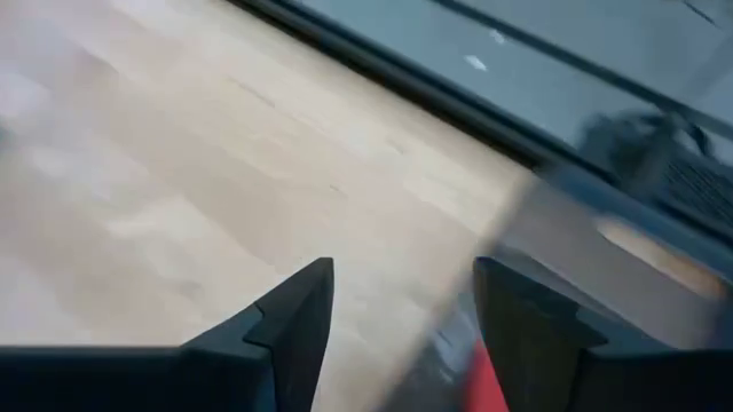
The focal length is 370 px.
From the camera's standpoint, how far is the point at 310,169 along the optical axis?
26.0 centimetres

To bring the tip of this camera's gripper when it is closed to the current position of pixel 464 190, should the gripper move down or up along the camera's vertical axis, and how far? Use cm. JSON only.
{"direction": "up", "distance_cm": 3.1}

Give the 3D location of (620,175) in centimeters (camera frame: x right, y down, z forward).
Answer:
(15.7, -2.1, 23.1)

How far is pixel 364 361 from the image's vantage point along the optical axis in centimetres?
20.8

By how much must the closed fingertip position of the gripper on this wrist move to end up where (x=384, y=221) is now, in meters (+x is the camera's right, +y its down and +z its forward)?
(-0.001, -0.010, 0.133)

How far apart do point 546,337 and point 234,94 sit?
28.4 cm

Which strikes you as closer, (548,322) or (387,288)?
(548,322)

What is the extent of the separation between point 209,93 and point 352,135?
0.121 metres

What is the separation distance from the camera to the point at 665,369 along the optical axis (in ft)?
0.147

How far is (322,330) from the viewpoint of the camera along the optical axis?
90 mm

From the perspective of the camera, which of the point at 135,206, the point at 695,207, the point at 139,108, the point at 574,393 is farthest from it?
the point at 139,108

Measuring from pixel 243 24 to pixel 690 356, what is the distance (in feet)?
1.183

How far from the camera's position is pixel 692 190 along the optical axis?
217mm

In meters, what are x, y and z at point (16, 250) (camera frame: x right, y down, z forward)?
(-0.229, 0.027, 0.239)

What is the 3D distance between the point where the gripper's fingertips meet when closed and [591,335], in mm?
54

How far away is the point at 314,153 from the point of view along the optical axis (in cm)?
26.5

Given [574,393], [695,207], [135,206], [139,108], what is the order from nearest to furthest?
1. [574,393]
2. [695,207]
3. [135,206]
4. [139,108]

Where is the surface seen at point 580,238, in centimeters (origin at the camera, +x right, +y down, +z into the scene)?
(13.3, 1.9, 23.4)

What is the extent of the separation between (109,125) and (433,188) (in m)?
0.247

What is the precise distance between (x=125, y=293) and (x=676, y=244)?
338 millimetres

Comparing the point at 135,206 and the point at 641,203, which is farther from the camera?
the point at 135,206

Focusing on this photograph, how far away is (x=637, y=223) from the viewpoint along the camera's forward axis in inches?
9.10

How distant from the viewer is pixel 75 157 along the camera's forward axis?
26.8 cm

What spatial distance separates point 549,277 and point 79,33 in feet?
1.379

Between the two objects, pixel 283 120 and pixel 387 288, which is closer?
pixel 387 288

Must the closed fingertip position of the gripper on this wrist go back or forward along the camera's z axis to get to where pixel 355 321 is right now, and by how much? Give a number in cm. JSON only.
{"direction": "forward", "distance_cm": 10.8}

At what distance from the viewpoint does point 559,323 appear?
0.218 ft
